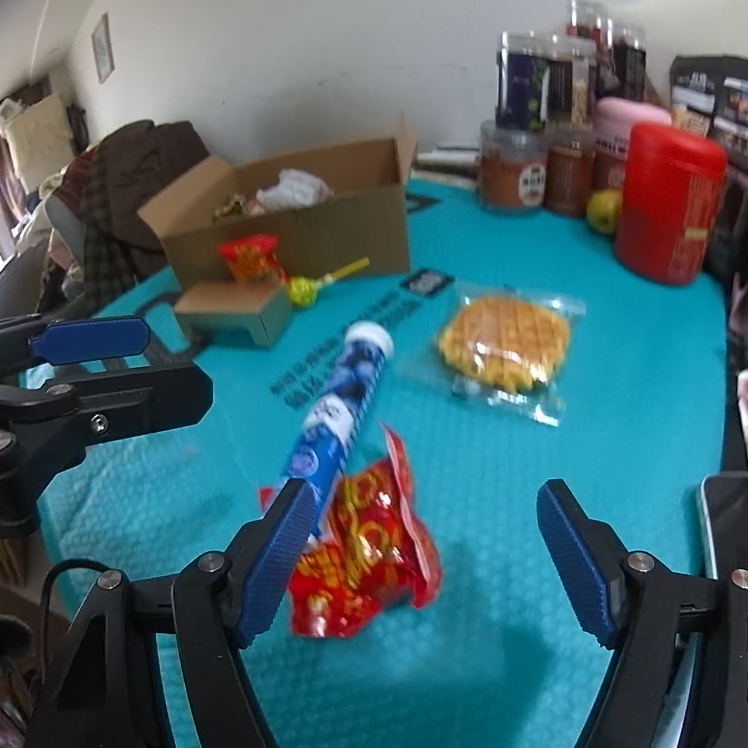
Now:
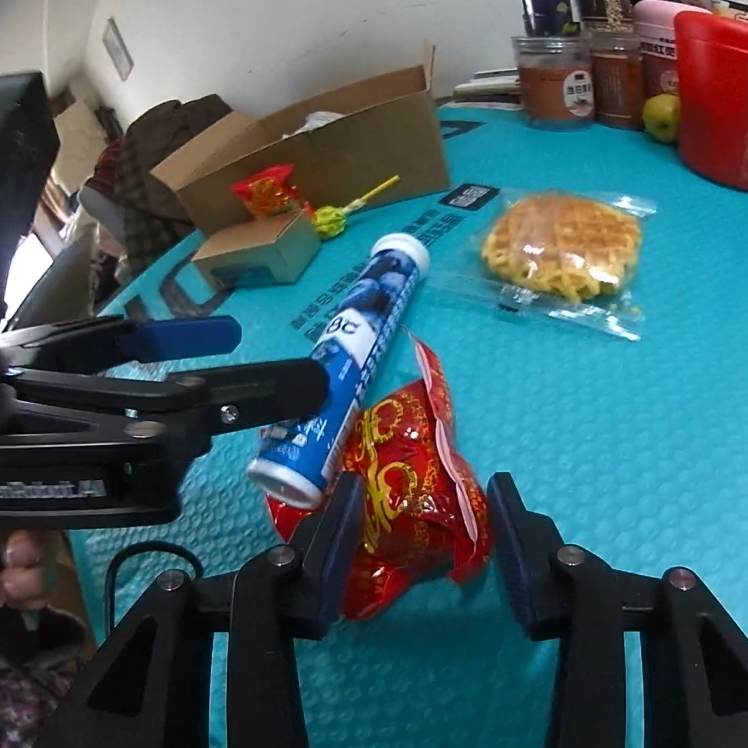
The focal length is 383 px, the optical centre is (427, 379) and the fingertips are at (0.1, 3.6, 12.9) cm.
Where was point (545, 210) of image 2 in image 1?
[494, 312]
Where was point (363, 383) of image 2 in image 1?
[345, 458]
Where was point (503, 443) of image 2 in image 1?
[455, 500]
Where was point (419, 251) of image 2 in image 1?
[385, 340]
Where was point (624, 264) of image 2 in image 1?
[553, 363]
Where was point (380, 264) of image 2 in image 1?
[355, 354]
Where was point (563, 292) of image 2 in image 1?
[503, 385]
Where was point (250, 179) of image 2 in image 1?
[235, 242]
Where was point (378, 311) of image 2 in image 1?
[354, 398]
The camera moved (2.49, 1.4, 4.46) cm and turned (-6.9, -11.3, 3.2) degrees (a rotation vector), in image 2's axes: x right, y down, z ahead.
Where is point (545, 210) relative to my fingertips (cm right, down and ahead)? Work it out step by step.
Same point in image 1: (494, 312)
Lens distortion: too large to triangulate
Depth ≈ 18.6 cm
Right of the camera ≈ 6.4 cm
Down from the camera ≈ -9.1 cm
From the fingertips = (right, down, depth) - fingertips = (6.4, -9.1, 18.6) - (0.1, 3.6, 12.9) = (6.3, -12.7, 5.7) cm
Between the fingers? no
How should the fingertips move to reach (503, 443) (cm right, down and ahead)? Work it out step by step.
Same point in image 1: (455, 500)
Lens distortion: small
Corrected for the turn = (455, 500) rotated by (6.9, 11.3, -3.2) degrees = (537, 450)
Disparity in x = 537 - 503 = 34 px
Pixels from centre = 537 - 427 = 110 px
Depth = (focal length * move right - pixels from centre * move ahead) / disparity = (383 * 2.49 - 110 * 4.46) / 34 = (953.67 - 490.6) / 34 = 463.07 / 34 = 13.6 cm
Right of the camera = (x - centre x) * depth / focal length = (503 - 427) * 13.6 / 383 = 2.7 cm
Down from the camera = (y - centre y) * depth / focal length = (443 - 379) * 13.6 / 383 = 2.3 cm
From the fingertips = (right, down, depth) - fingertips = (2.7, 2.3, 13.6) - (0.1, 3.6, 12.9) = (2.6, -1.3, 0.7) cm
Between the fingers? maybe
